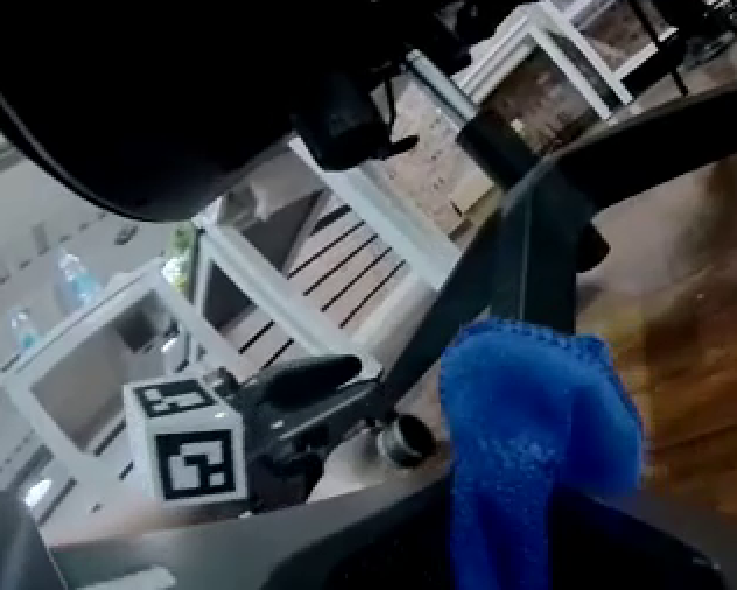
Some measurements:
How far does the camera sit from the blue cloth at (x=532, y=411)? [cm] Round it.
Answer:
8
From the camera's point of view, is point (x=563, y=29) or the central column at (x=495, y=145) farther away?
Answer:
point (x=563, y=29)
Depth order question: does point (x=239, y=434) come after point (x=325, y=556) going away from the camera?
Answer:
Yes
